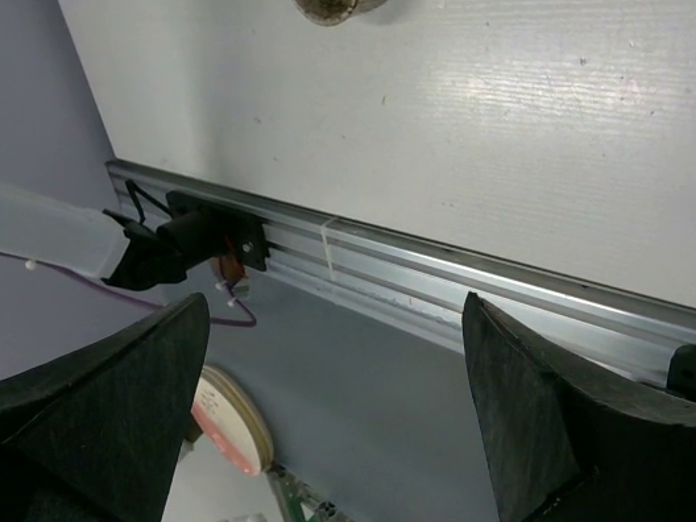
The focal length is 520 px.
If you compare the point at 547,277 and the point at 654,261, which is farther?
the point at 547,277

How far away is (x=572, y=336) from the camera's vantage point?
35.8 centimetres

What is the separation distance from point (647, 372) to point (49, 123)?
800 millimetres

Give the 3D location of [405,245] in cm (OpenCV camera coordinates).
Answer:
(4.8, -1.3, 43.4)

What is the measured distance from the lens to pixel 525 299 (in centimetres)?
37.3

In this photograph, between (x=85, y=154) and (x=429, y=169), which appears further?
(x=85, y=154)

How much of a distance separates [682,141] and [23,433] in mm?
298

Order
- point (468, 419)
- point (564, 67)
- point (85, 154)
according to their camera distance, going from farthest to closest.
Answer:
point (85, 154), point (468, 419), point (564, 67)

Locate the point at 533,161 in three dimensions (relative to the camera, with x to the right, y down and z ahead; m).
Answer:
(0.116, -0.062, 0.321)

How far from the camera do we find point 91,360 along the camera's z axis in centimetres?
9.4

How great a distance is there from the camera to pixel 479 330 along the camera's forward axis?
128mm

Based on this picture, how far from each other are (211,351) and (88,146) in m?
0.38

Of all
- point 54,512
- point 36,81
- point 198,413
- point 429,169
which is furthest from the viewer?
point 198,413

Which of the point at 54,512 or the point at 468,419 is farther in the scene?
the point at 468,419

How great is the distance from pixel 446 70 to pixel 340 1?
9.1 centimetres

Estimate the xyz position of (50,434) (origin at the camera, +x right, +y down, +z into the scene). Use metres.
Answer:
(-0.042, 0.024, 0.074)

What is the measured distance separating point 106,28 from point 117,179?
0.831 ft

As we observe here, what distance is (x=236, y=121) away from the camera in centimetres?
52.4

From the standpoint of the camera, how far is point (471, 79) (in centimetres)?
32.4

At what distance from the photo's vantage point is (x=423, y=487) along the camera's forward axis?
0.60 meters

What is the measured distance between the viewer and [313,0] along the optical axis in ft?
1.13

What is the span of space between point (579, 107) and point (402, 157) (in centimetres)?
14.0

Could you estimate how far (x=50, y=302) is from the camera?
2.668 ft
